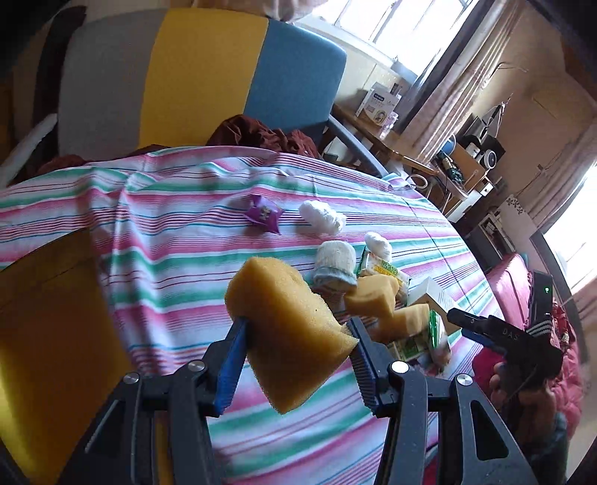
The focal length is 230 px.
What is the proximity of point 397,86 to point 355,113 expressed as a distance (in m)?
0.288

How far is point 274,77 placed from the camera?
62.3 centimetres

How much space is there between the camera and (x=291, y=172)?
0.404 m

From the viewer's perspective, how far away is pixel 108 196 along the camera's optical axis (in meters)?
0.228

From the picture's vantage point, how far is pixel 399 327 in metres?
0.251

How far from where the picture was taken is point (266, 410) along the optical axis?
7.08 inches

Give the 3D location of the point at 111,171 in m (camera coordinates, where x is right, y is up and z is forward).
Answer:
(-0.298, 0.145, 0.258)

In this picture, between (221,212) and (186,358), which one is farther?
(221,212)

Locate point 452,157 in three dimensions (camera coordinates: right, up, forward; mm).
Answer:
(1433, 959, 1593)

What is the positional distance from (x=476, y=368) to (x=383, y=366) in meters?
0.378

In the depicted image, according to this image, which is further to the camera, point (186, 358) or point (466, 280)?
point (466, 280)

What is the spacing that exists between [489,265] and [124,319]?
9.590 feet

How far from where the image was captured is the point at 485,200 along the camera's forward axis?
5.899 feet

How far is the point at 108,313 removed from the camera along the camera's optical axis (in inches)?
6.63

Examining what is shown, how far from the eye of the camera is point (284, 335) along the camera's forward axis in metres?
0.098

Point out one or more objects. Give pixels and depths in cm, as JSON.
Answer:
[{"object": "yellow sponge block", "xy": [287, 328], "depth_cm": 9.8}]

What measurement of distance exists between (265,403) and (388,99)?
1.282 metres

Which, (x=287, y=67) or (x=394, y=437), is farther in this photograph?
(x=287, y=67)
